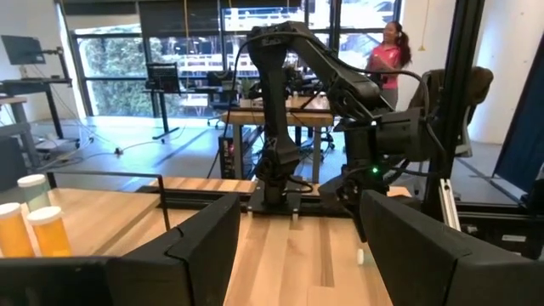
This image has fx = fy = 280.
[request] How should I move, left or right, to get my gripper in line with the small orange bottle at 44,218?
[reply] left
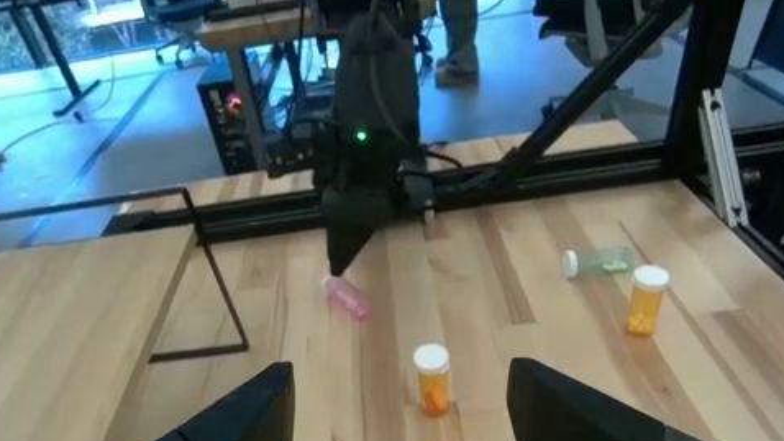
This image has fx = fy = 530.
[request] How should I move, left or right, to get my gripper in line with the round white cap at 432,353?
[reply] right
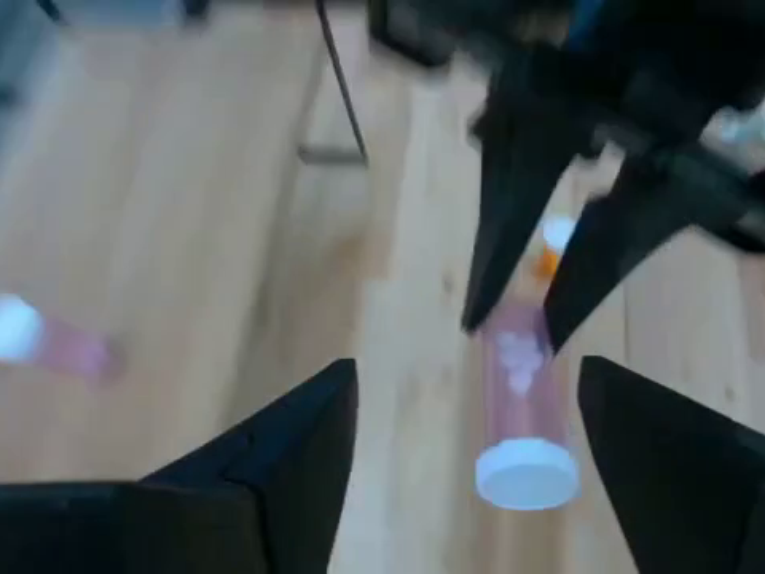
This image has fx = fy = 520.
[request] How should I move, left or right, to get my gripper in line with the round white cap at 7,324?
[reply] left
